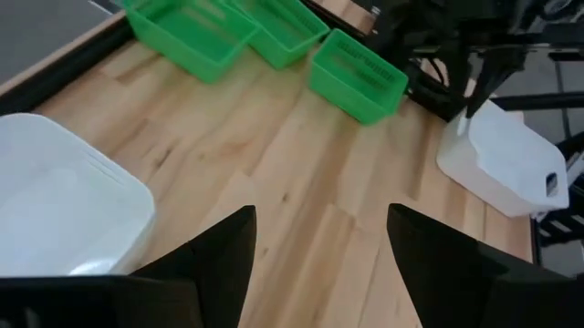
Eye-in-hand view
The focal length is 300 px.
Checking pixel (407, 245) against pixel (367, 31), the one with less depth is pixel (407, 245).
Measured from the camera, the closer of pixel (130, 170) and pixel (350, 47) is pixel (130, 170).
The camera depth at pixel (371, 266) is 39.5 centimetres.
